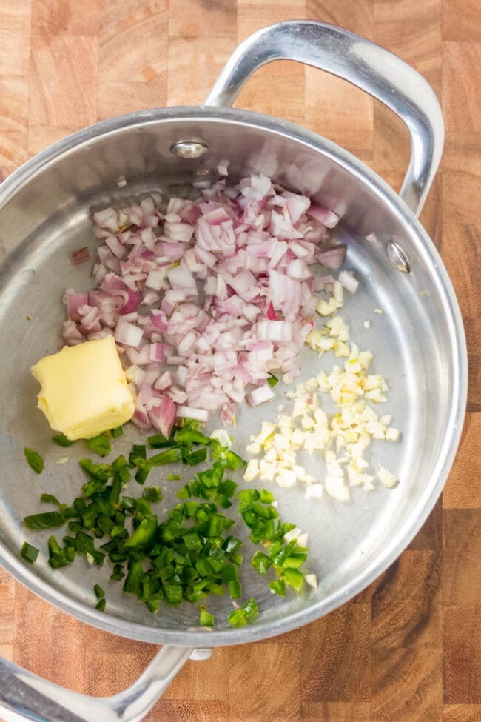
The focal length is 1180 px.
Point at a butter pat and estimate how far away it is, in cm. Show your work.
Location: (84, 389)
Edge pixels: (69, 346), (99, 433)
Apparent size = sqrt((99 - 69)^2 + (433 - 346)^2) = 92 px
Real size ≈ 4.0 cm
Depth = focal length * real size / apparent size = 1180 * 4.0 / 92 = 51.3 cm
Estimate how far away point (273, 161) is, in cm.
52.4
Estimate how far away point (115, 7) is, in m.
0.551
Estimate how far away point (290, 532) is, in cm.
53.2
